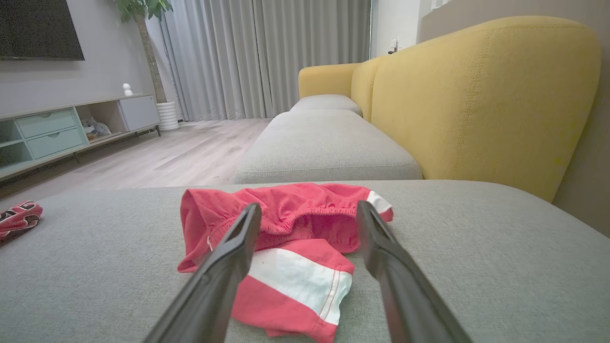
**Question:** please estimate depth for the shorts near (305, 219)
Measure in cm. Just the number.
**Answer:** 26.2

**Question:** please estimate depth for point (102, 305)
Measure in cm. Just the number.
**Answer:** 22.5

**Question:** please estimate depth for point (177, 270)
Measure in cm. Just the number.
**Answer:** 26.1

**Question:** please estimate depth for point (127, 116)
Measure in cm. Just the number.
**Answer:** 234.3

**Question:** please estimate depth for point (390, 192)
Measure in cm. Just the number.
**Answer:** 41.9

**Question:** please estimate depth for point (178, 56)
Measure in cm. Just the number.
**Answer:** 344.8

